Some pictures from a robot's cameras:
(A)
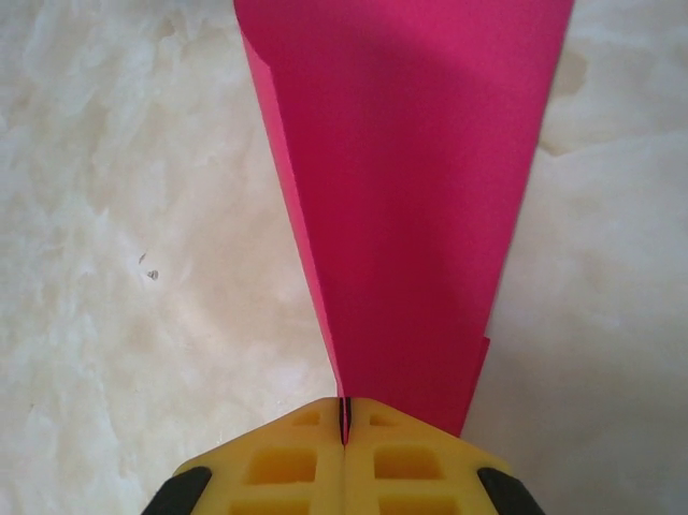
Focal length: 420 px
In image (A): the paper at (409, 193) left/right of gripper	Right.
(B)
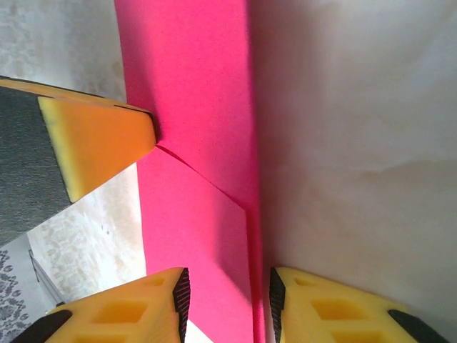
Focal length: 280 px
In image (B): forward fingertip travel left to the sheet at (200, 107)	31 millimeters.
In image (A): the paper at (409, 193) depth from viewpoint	108 millimeters.
